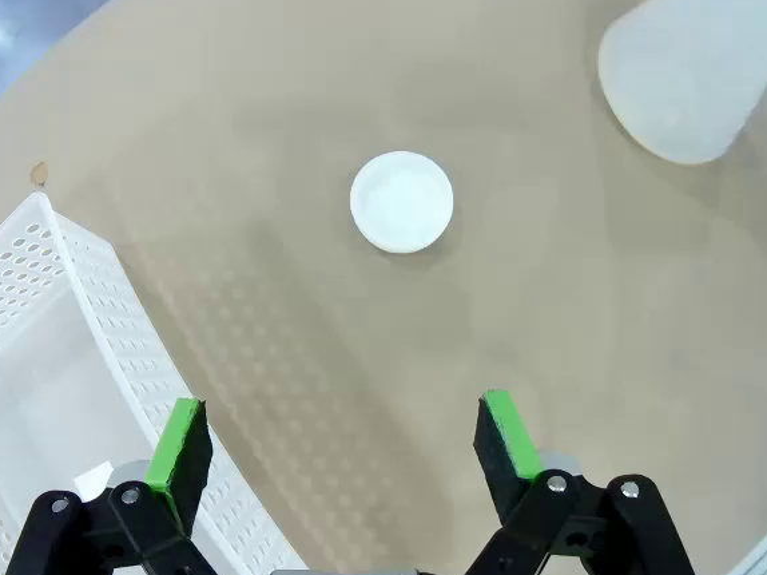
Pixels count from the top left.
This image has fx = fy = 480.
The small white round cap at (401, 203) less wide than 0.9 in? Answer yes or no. no
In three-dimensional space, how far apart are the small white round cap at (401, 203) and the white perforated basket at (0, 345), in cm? Looks like 27.6 cm.
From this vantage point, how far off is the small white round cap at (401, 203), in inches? I'd estimate 9.8 in.
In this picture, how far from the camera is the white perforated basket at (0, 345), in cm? Close to 26.7 cm.
